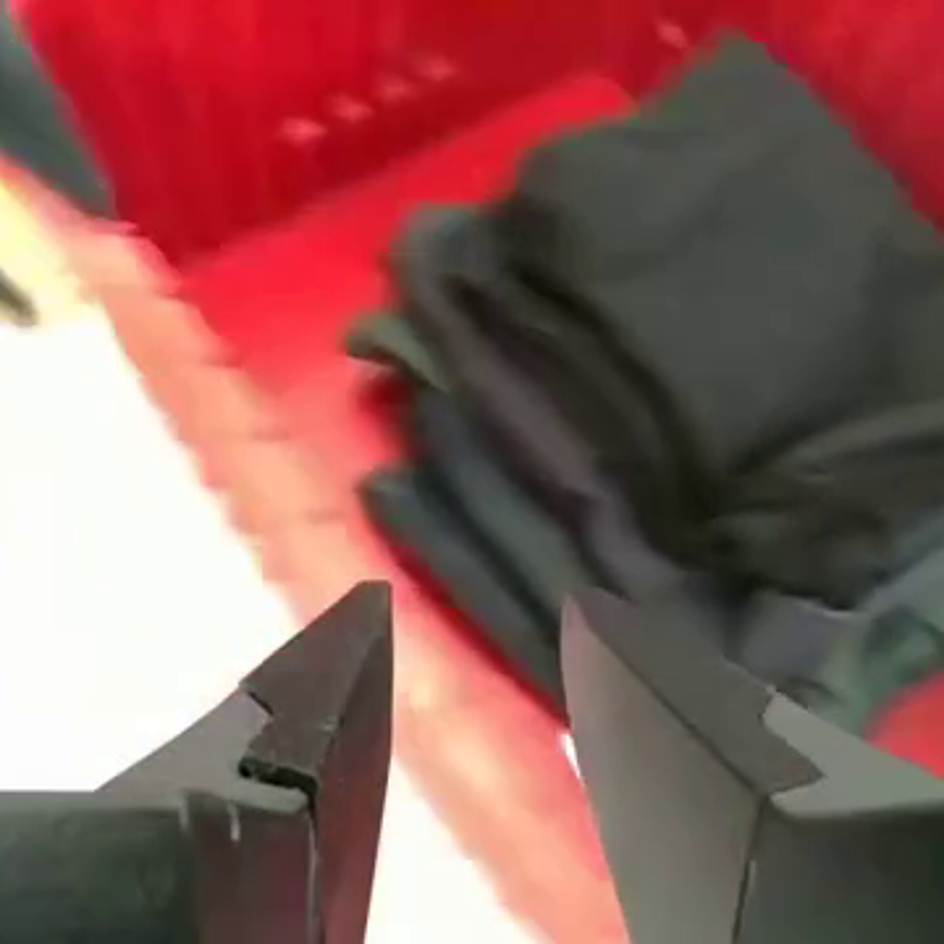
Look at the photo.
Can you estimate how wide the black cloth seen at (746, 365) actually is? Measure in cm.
20.1 cm
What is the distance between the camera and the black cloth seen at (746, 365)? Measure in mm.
336 mm
